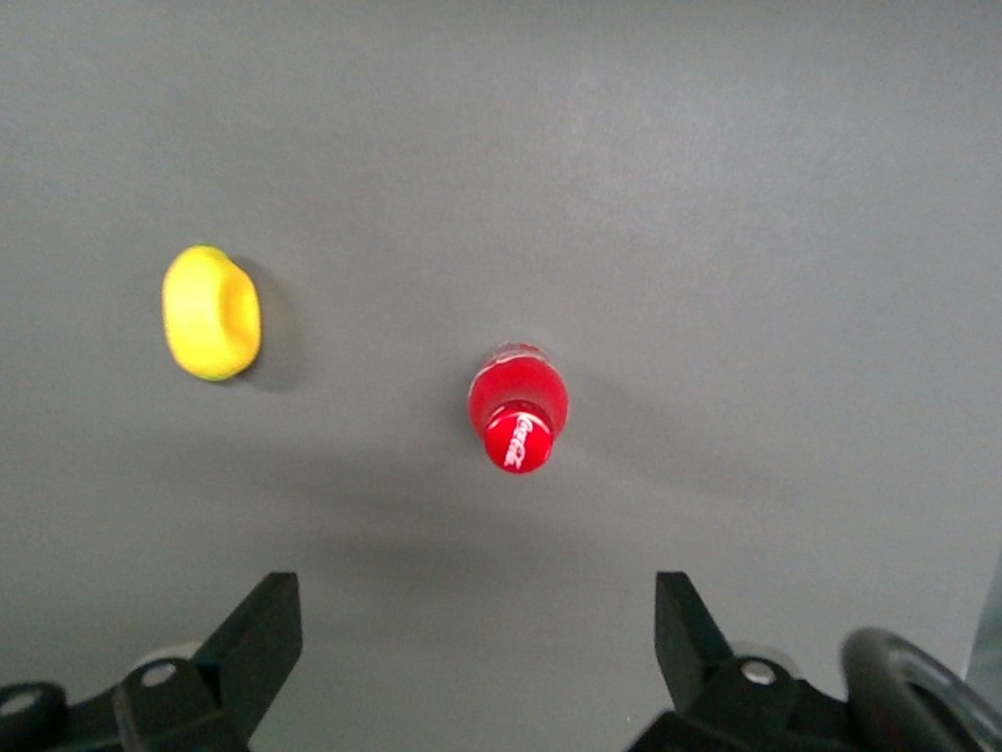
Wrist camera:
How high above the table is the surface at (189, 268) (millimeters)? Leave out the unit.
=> 44
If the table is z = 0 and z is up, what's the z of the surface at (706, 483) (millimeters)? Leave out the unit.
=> 0
